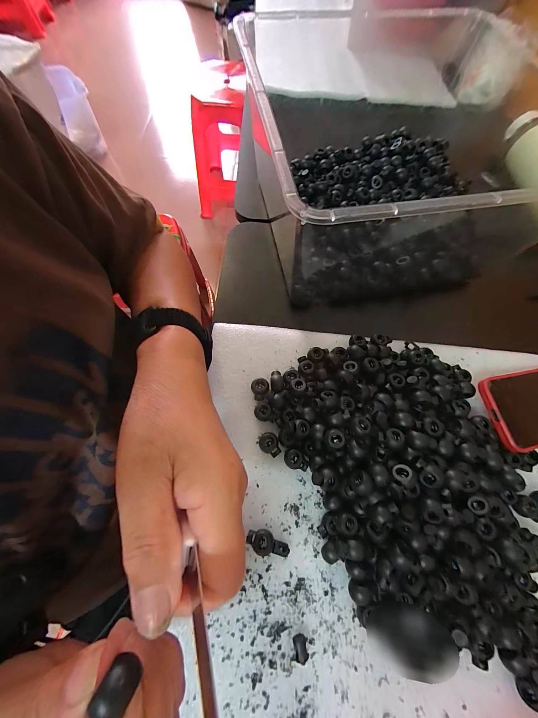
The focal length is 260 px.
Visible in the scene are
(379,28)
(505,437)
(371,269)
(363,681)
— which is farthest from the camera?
(379,28)

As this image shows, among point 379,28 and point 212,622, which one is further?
point 379,28

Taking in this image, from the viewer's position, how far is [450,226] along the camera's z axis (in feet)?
1.037

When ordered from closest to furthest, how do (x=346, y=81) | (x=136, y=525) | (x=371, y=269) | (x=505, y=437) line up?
1. (x=136, y=525)
2. (x=505, y=437)
3. (x=371, y=269)
4. (x=346, y=81)

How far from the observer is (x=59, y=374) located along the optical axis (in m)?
0.167

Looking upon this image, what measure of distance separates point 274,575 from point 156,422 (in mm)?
173

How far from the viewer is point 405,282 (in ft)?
1.025

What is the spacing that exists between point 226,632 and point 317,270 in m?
0.349

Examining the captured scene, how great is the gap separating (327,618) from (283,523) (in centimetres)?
7.2

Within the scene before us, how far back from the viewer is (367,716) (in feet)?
0.593

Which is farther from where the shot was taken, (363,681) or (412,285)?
(412,285)

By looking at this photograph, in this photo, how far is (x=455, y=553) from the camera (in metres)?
0.191

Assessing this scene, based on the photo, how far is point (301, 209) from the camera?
6.80 inches

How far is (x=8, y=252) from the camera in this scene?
0.460ft

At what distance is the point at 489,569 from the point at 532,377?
189 mm

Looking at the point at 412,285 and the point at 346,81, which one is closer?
the point at 412,285

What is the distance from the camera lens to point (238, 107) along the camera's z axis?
0.931 m

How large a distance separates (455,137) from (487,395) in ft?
1.749

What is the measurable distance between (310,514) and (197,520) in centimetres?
14.3

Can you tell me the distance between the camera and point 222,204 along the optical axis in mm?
1273

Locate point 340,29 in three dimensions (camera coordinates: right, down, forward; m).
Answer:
(0.137, -0.630, 0.489)

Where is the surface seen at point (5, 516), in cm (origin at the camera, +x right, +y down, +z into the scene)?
(-16.8, 10.0, 16.3)

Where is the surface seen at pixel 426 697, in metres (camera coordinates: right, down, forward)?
(0.114, 0.244, 0.185)
